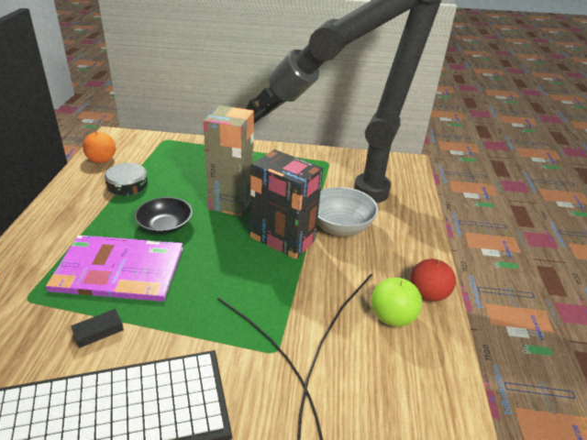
direct distance the book at (116, 268)–the bowl at (163, 214) - 6.7 inches.
the surface at (69, 163) to the surface at (327, 198) dist - 23.3 inches.
viewer distance to the box at (228, 159) - 35.3 inches.
the book at (116, 268) camera depth - 32.0 inches.
distance from camera to the surface at (545, 375) - 57.2 inches.
the bowl at (163, 214) camera range - 37.5 inches.
the surface at (327, 198)-the surface at (438, 365) closer to camera - The surface at (438, 365).
measured distance the surface at (130, 145) to the box at (228, 159) - 15.6 inches.
